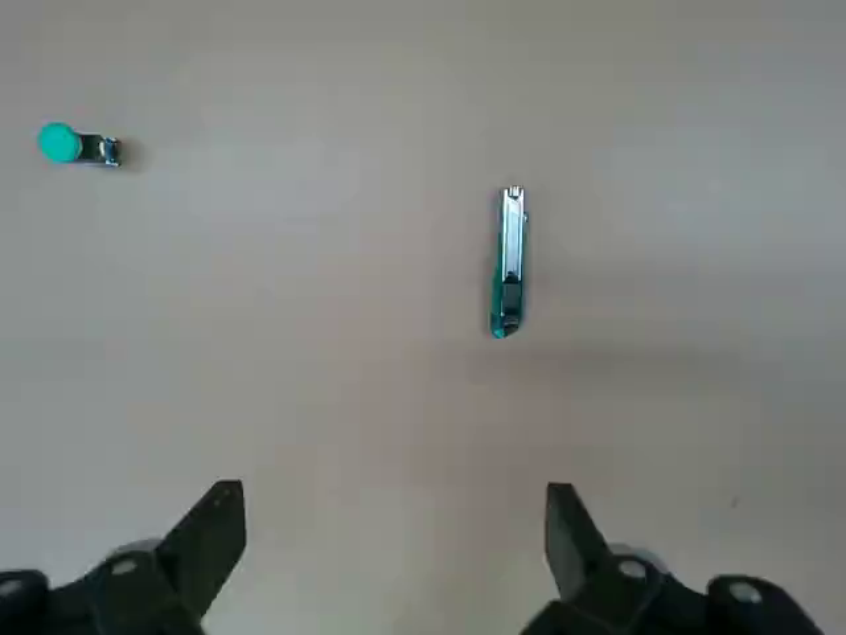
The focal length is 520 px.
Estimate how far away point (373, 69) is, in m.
0.55
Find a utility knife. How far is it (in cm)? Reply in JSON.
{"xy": [512, 265], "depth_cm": 58.0}
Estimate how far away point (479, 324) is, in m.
0.60
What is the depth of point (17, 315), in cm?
60.3
